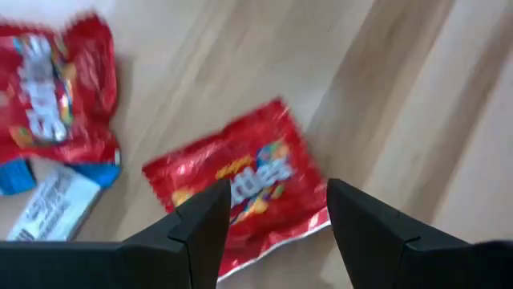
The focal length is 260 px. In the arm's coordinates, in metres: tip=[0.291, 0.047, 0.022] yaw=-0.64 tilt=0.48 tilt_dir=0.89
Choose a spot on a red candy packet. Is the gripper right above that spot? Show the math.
Red candy packet: at (240, 189)
Where the gripper would land: (276, 190)
Offset right in the picture ≈ -0.019 m
Offset up in the picture ≈ 0.001 m
Picture right, in the arm's axes = (cos(yaw), sin(yaw)) = (cos(-0.64), sin(-0.64)) = (0.802, -0.597)
Picture up, in the arm's axes = (-sin(yaw), cos(yaw)) = (0.597, 0.802)
Move = offset right · picture right + offset up · picture up = -0.019 · (0.802, -0.597) + 0.001 · (0.597, 0.802) = (-0.015, 0.012) m
Target = tip + move = (0.291, 0.047) + (-0.015, 0.012) = (0.276, 0.059) m
Length of the move = √((-0.015)² + 0.012²) = 0.019 m
Lined up (within 0.02 m)? 0.019 < 0.02, so yes
